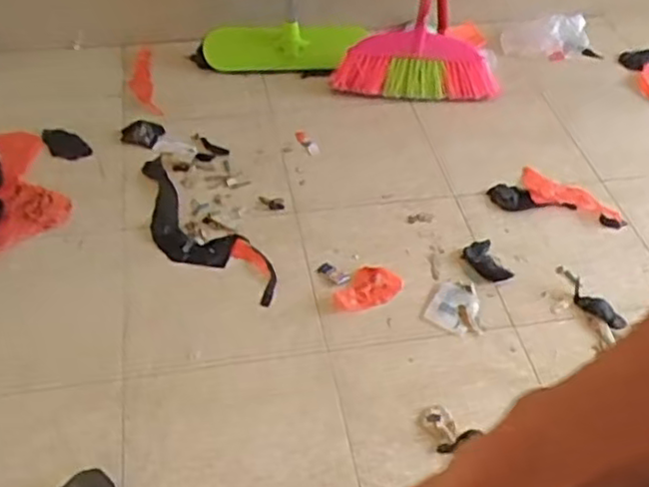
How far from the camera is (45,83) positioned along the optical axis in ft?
3.768

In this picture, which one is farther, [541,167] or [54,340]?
[541,167]

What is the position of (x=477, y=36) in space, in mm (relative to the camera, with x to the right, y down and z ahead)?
(354, -479, 1586)

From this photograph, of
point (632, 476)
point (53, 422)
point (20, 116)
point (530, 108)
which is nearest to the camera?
point (632, 476)

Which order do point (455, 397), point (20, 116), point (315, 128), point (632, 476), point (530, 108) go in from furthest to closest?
1. point (530, 108)
2. point (315, 128)
3. point (20, 116)
4. point (455, 397)
5. point (632, 476)

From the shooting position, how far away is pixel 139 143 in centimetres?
117.1

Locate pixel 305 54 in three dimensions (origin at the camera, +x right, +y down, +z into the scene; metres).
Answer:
(-0.040, -0.387, 1.403)

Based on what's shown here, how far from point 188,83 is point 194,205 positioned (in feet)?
0.901

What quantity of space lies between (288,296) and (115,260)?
263mm

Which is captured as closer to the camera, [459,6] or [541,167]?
[541,167]

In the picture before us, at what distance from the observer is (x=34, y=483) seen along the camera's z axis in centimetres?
81.9

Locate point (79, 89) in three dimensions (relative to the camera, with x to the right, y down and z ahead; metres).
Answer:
(-0.422, -0.265, 1.181)

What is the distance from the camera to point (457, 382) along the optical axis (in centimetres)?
99.3

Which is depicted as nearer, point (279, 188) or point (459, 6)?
point (279, 188)

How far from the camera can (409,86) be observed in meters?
1.398

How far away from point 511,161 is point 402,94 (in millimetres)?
266

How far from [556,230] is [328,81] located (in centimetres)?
52.9

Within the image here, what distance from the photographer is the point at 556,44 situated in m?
1.589

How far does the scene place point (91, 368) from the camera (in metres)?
0.910

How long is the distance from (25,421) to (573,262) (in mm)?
874

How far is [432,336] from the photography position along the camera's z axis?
1.036m

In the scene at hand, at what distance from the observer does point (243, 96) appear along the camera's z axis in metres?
1.313

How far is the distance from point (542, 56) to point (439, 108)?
0.341m
